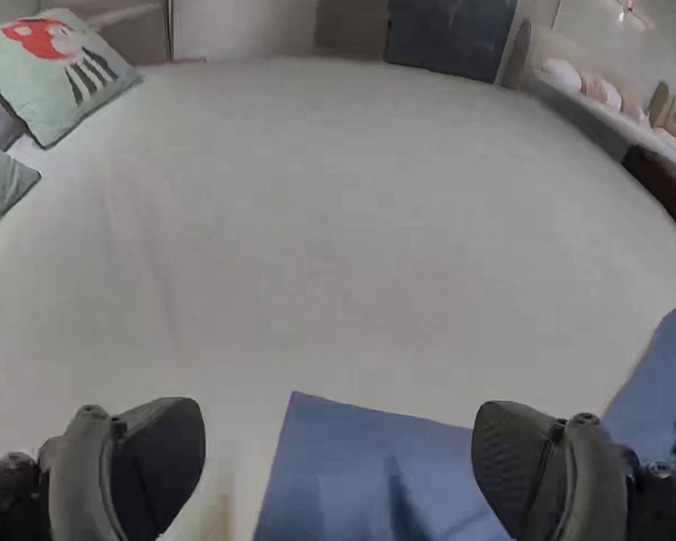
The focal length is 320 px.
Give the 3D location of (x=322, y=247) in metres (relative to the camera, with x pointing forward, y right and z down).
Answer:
(0.314, -0.015, -0.023)

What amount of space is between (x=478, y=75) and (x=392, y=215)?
113.45 inches

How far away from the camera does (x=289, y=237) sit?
0.32 meters

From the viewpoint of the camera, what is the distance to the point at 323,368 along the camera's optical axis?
229 millimetres

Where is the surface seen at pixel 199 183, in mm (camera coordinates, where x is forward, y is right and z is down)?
(370, -178, -111)

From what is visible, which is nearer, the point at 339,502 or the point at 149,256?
the point at 339,502

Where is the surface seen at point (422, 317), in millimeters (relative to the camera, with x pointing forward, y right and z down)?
(268, 73, 42)

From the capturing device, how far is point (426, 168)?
44.8 centimetres

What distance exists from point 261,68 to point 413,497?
985mm

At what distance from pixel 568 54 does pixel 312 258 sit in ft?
10.59

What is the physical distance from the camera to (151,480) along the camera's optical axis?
66 mm

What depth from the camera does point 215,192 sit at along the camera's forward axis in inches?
14.13

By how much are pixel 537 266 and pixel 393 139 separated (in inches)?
12.40

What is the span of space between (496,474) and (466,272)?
0.25m

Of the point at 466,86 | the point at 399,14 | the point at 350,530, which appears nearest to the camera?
the point at 350,530

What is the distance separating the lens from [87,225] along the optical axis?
30.2 centimetres

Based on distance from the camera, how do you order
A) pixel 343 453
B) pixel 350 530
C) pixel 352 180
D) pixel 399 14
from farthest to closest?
pixel 399 14 → pixel 352 180 → pixel 343 453 → pixel 350 530

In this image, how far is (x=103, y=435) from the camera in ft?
0.19

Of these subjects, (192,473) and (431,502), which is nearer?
(192,473)

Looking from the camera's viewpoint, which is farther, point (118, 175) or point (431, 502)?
point (118, 175)

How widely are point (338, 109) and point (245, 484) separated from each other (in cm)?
61.6

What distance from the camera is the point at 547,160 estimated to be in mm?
564

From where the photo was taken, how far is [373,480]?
0.17 metres
